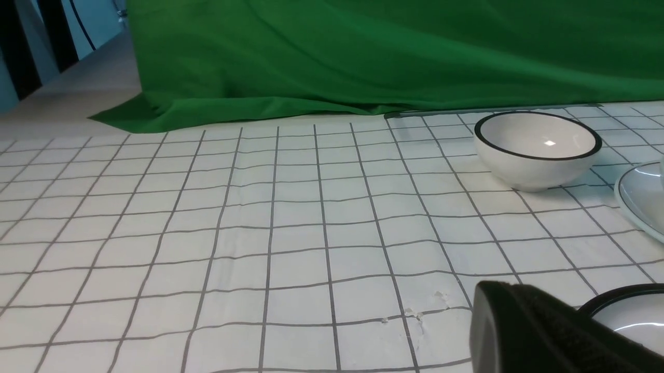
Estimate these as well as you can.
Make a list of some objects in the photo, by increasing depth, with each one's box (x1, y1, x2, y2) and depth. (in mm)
white plate: [614, 161, 664, 242]; 431 mm
white bowl: [474, 111, 602, 192]; 485 mm
green cloth: [93, 0, 664, 133]; 610 mm

